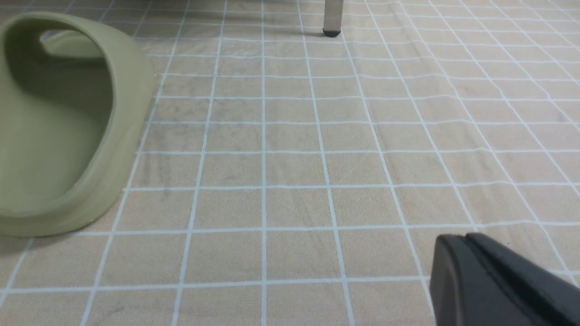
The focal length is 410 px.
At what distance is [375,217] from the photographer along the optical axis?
0.291 metres

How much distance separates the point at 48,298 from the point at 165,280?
65 mm

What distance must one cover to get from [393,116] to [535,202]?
0.136 m

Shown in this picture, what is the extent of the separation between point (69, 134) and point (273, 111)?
0.166 meters

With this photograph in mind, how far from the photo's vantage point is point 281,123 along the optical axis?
36.4 cm

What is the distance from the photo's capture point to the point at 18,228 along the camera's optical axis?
252mm

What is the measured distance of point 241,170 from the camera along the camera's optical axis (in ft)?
1.042

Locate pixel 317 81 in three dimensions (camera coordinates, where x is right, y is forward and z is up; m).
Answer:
(0.019, 0.416, 0.090)

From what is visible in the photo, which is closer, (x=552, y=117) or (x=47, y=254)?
(x=47, y=254)

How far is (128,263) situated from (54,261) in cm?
4.4

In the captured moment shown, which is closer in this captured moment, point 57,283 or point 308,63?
point 57,283

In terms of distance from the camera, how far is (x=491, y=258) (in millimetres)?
95

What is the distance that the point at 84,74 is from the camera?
0.380m

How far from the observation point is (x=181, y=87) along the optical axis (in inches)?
15.54

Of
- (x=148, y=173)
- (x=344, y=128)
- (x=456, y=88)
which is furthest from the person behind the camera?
(x=456, y=88)

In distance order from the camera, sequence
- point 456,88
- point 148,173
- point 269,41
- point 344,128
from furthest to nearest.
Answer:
1. point 269,41
2. point 456,88
3. point 344,128
4. point 148,173

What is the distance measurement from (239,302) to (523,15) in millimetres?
550

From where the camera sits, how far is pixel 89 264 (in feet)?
0.828

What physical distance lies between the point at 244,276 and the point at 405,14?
0.434 metres

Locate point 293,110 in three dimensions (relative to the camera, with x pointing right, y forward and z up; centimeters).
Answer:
(-0.4, 37.8, 5.6)

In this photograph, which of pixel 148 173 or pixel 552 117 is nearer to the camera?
pixel 148 173

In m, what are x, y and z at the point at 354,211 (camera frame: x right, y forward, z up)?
(0.040, 0.294, -0.029)

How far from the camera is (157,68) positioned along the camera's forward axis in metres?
0.417
